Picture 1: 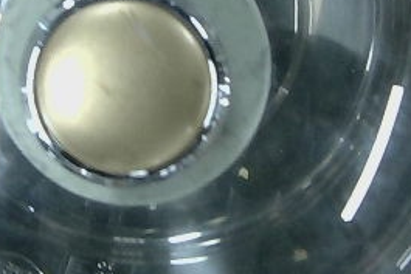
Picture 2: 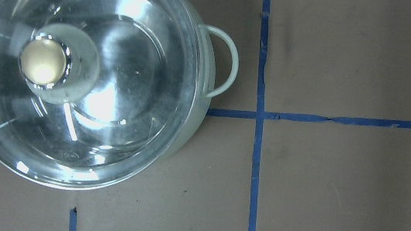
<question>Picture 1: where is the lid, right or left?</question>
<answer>left</answer>
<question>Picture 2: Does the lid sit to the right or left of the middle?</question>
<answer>left</answer>
